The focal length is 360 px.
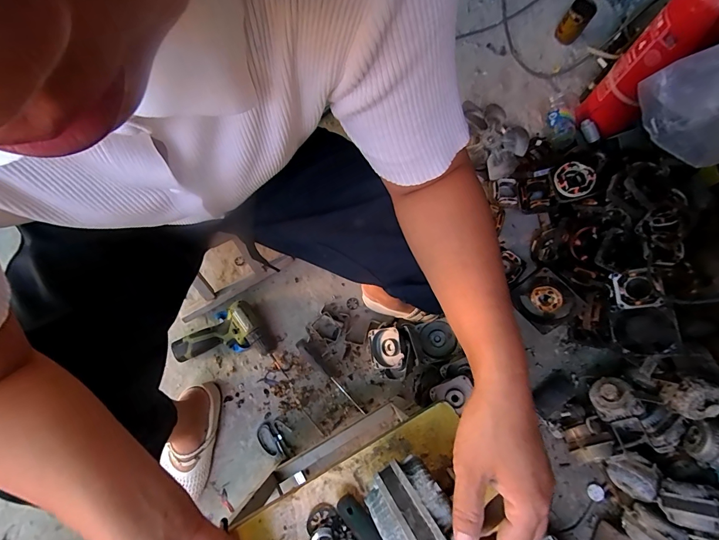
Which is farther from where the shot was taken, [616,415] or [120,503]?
[616,415]

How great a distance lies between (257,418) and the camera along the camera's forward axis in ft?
2.590

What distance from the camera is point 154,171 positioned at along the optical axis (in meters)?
0.237

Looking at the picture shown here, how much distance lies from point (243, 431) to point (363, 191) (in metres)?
0.642

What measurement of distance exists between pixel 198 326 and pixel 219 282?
0.115 metres

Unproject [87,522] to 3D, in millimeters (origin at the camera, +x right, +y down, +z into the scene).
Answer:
(-201, 186, 255)

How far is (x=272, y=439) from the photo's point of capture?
77.2 cm

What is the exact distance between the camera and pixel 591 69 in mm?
1039

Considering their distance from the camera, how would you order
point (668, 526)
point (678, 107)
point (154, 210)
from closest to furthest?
point (154, 210), point (678, 107), point (668, 526)

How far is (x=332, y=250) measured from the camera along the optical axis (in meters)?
0.467

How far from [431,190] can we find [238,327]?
61.3 centimetres

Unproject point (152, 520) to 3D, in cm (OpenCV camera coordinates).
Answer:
(-15.7, 19.1, 26.4)

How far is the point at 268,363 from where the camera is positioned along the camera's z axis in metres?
0.818

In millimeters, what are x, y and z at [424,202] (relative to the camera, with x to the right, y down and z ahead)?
(59, -61, 329)

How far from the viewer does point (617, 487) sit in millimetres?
722

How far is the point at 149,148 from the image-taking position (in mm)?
229

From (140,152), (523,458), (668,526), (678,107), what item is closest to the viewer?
(140,152)

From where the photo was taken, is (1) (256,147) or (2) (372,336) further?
(2) (372,336)

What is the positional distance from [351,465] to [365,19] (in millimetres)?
386

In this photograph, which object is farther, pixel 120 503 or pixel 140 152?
pixel 120 503

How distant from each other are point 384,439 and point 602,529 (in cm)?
66.1

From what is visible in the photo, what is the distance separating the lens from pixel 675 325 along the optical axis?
2.455ft

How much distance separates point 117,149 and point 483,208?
0.912ft
